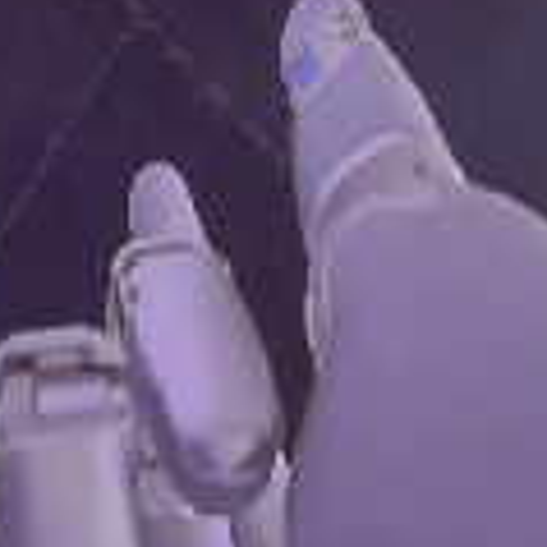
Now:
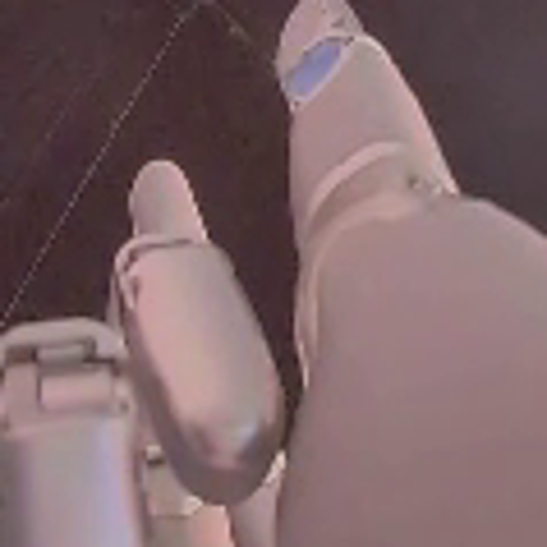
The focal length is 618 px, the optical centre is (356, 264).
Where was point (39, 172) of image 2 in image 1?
out of view
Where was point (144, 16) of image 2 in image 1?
[84, 36]
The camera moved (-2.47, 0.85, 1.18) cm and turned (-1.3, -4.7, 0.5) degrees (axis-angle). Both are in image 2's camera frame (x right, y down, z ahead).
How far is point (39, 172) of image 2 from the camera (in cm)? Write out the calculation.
In image 1: out of view, so can't triangulate
Estimated depth: about 78.7 cm
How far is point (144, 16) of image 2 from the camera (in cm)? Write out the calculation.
In image 1: (84, 36)
Lens distortion: too large to triangulate
Estimated depth: about 94.7 cm
